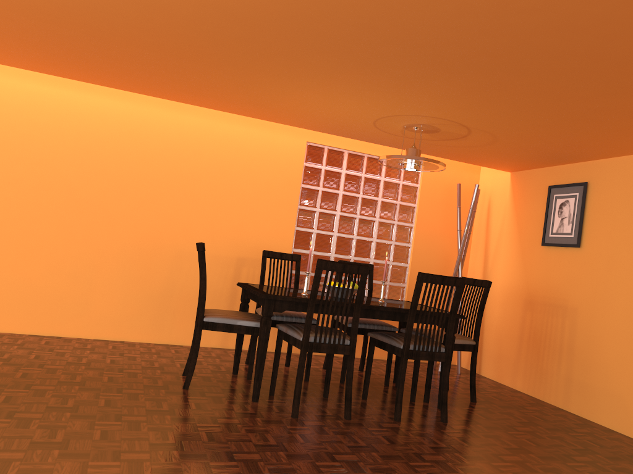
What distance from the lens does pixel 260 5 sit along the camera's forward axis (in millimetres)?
2044

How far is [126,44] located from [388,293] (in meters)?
2.93

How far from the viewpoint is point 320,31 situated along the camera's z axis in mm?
2209

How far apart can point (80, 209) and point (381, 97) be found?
2303 mm

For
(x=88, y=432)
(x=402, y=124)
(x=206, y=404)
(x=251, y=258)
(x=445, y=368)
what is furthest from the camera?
(x=251, y=258)

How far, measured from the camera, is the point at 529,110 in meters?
2.85

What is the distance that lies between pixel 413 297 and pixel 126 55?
1974 mm

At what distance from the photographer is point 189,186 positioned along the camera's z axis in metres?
4.14

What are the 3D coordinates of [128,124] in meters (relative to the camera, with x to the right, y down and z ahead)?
(-1.37, -0.82, 4.00)

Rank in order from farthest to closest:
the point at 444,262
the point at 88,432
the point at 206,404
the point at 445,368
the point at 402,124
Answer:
the point at 444,262
the point at 402,124
the point at 445,368
the point at 206,404
the point at 88,432

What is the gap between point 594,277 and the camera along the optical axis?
143 inches

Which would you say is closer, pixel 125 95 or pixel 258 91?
pixel 258 91

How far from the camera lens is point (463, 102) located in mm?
2877

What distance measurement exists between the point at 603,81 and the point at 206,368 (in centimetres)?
271

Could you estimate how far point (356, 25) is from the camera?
2105mm

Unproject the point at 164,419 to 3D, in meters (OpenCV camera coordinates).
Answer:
(-0.68, 0.81, 2.44)

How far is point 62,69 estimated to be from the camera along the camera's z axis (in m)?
3.28

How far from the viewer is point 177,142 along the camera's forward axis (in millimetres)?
4109

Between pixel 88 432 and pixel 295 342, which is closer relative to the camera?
pixel 88 432

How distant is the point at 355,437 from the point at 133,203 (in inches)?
95.3

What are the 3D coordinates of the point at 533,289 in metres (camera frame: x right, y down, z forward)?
(1.64, 0.40, 4.14)

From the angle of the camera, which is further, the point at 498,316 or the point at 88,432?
the point at 498,316

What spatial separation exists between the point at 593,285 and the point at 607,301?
0.50ft
